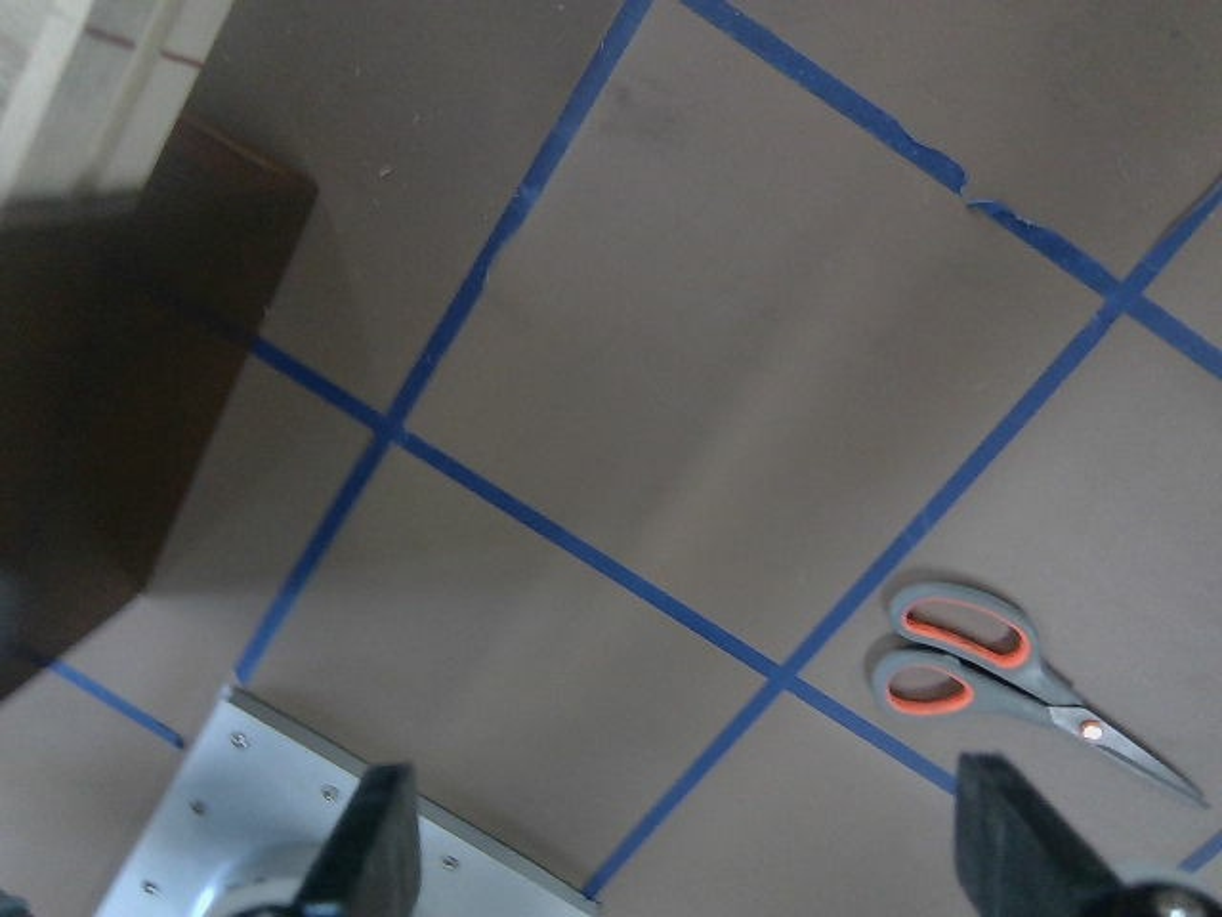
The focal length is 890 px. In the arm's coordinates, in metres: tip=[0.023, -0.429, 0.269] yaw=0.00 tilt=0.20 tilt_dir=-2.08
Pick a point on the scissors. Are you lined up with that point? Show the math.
Scissors: at (1007, 679)
Where the gripper would land: (699, 424)
Gap right in the picture ~ 0.152 m
Gap up in the picture ~ -0.132 m
Picture right, in the arm's axes = (cos(yaw), sin(yaw)) = (cos(0.00), sin(0.00)) = (1.000, 0.000)
Picture up, in the arm's axes = (-sin(yaw), cos(yaw)) = (0.000, 1.000)
Move = gap right * picture right + gap up * picture up = 0.152 * (1.000, 0.000) + (-0.132) * (0.000, 1.000) = (0.152, -0.132) m
Target = tip + move = (0.023, -0.429) + (0.152, -0.132) = (0.175, -0.561) m
Distance to move = sqrt(0.152**2 + (-0.132)**2) = 0.201 m
Lined up (within 0.02 m)? 0.201 >= 0.02, so no
